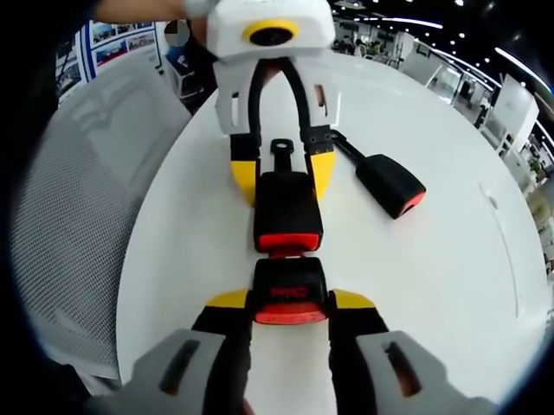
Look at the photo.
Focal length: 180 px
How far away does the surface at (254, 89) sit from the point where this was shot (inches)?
4.6 in
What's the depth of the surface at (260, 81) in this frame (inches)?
4.6 in
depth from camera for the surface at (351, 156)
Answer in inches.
8.5 in
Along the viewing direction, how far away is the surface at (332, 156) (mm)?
144 mm
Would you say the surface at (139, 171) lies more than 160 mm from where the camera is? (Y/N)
Y
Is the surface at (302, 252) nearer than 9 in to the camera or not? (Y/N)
Y
